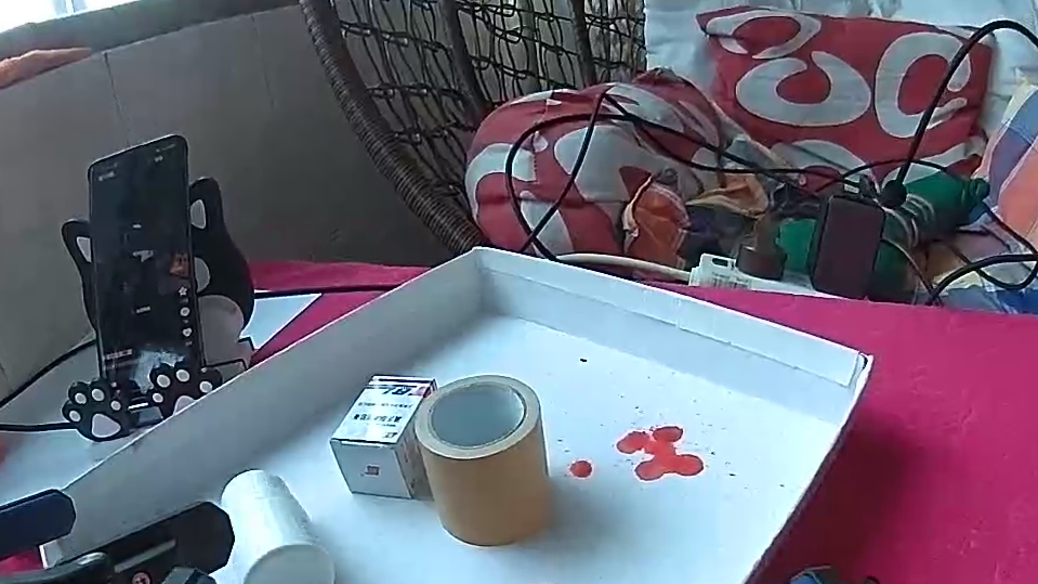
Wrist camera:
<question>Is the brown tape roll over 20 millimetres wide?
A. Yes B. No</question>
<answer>A.</answer>
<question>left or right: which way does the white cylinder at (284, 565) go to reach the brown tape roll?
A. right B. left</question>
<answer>A.</answer>
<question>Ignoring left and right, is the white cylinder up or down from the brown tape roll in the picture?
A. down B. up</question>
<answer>A.</answer>
